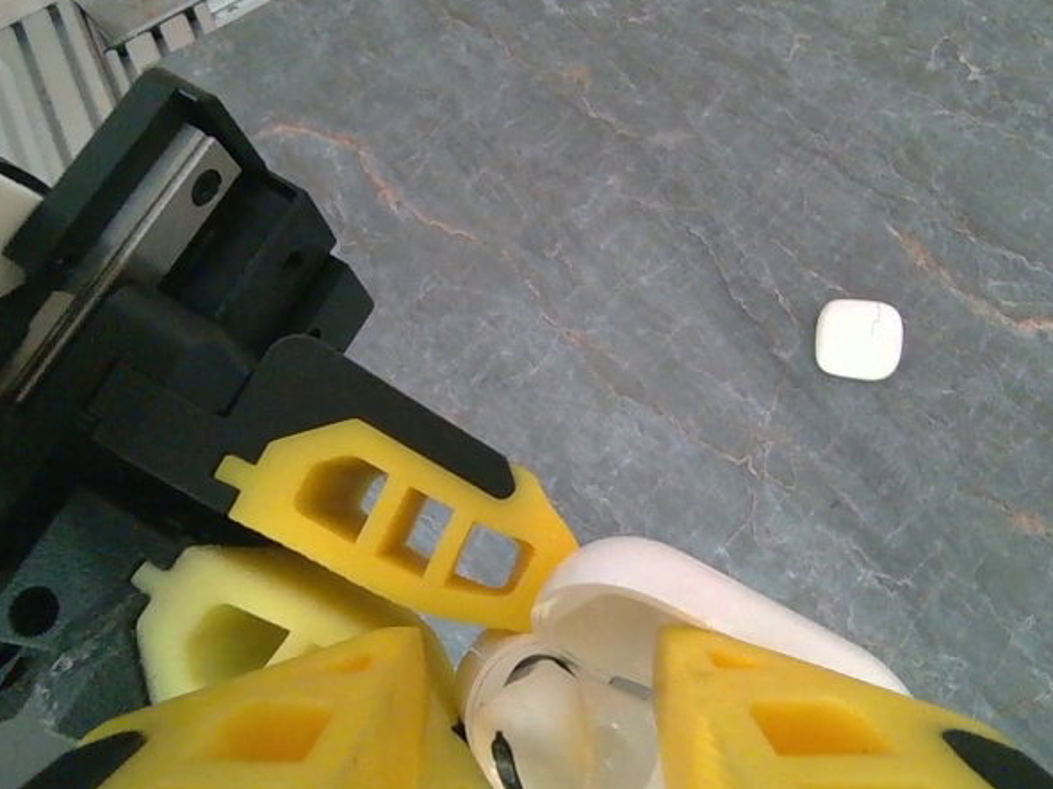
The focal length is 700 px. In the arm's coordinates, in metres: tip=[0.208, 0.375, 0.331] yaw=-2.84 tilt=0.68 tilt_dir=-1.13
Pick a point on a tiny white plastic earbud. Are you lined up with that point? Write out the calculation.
Tiny white plastic earbud: pixel (530, 731)
Spot straight below the gripper: (543, 651)
Gap right in the image ≈ -0.001 m
Gap up in the image ≈ -0.010 m
Image right, in the arm's axes = (cos(yaw), sin(yaw)) = (cos(-2.84), sin(-2.84)) = (-0.955, -0.297)
Image up, in the arm's axes = (-sin(yaw), cos(yaw)) = (0.297, -0.955)
Move = gap right * image right + gap up * image up = -0.001 * (-0.955, -0.297) + (-0.010) * (0.297, -0.955) = (-0.002, 0.010) m
New position = tip + move = (0.208, 0.375) + (-0.002, 0.010) = (0.206, 0.385) m
Distance to move = sqrt((-0.002)^2 + 0.010^2) = 0.010 m
Lined up (within 0.02 m)? 0.010 < 0.02, so yes
